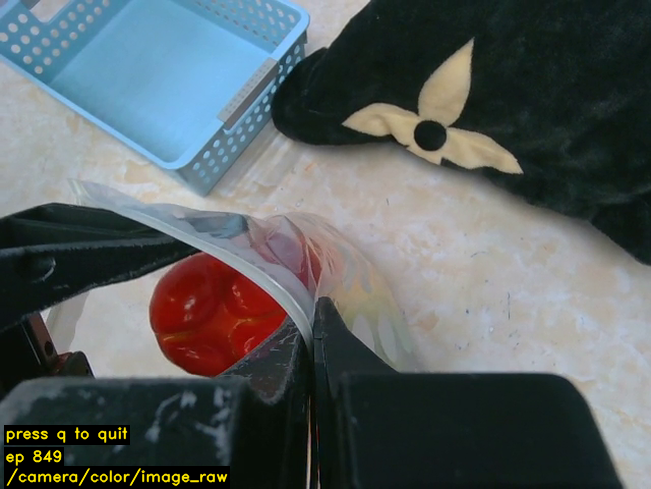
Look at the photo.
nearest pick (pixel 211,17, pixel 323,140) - Pixel 323,140
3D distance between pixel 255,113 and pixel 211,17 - 179 millimeters
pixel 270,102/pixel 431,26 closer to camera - Pixel 431,26
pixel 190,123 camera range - 451 millimeters
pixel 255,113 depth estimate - 409 millimeters
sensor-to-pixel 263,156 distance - 436 millimeters
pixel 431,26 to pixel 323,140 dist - 138 millimeters
